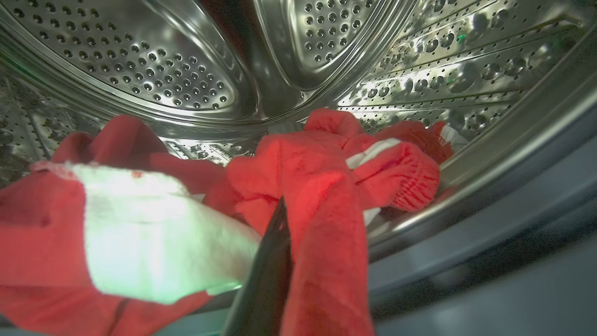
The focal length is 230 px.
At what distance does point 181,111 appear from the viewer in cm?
33.9

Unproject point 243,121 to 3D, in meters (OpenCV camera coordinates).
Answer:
(-0.090, -0.096, 0.367)

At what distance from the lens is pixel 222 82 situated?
0.326 m

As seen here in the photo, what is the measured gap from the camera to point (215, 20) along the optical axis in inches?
10.73

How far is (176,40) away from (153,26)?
0.091 feet

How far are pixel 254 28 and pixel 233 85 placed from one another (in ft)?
0.267

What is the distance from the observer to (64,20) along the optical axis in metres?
0.238

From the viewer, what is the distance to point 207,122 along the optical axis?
1.155 ft

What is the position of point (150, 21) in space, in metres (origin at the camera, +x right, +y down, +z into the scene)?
(-0.176, -0.190, 0.260)

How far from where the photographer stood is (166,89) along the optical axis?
31.7 centimetres

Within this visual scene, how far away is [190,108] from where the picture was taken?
340 mm

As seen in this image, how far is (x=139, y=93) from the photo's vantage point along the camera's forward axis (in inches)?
12.18
